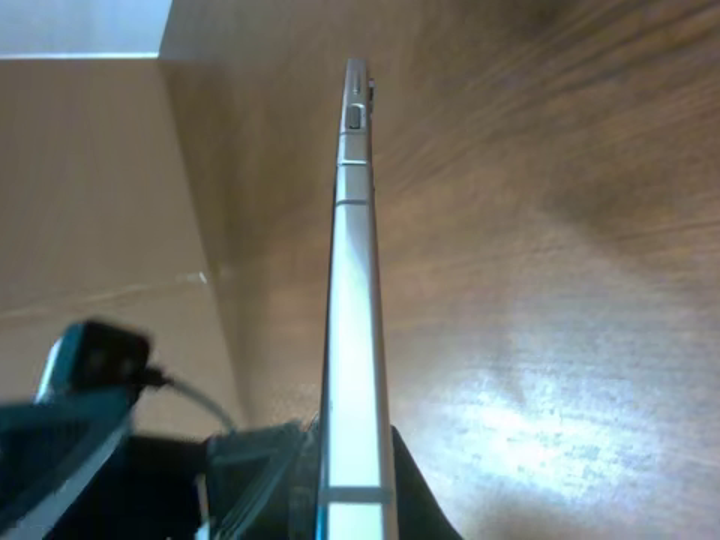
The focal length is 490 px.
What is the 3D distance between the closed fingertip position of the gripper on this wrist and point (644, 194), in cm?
18.2

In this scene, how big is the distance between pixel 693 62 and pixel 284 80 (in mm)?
375

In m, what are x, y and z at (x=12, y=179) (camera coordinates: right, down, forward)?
(-0.565, -0.148, 0.786)

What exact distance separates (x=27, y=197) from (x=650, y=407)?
90.4 centimetres

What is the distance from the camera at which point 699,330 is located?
203mm

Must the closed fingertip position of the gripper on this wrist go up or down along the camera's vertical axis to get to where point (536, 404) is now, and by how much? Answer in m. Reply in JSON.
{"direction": "down", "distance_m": 0.045}

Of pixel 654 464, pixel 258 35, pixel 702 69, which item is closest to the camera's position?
pixel 702 69

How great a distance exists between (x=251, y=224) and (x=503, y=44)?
45.6 centimetres

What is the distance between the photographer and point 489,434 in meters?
0.330

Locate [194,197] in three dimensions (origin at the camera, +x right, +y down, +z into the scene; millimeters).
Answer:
(-301, -132, 883)

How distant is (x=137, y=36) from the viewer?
2.704 feet

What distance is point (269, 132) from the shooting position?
1.769 feet

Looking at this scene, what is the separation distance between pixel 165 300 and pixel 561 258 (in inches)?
30.12

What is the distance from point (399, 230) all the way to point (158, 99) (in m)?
0.723

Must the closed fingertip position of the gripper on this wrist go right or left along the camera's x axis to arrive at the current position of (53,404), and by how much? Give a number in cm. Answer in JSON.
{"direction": "left", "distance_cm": 12.0}

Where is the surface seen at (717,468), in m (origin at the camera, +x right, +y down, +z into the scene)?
(0.155, 0.086, 0.208)

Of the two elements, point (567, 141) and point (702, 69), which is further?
point (567, 141)

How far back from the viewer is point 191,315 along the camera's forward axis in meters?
0.883

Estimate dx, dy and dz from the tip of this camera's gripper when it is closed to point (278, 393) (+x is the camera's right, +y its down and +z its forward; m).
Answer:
(-0.117, 0.142, 0.601)

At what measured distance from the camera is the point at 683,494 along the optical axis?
223mm

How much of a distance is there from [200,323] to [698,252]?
2.696 ft

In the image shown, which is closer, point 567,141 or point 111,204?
point 567,141

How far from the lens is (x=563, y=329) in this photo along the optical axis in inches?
10.30

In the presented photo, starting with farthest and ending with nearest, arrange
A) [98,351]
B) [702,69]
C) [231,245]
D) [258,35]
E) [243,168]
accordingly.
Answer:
[231,245], [243,168], [258,35], [98,351], [702,69]

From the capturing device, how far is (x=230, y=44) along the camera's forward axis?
581 millimetres

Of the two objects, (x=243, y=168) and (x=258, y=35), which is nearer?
(x=258, y=35)

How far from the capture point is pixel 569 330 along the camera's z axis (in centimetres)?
25.8
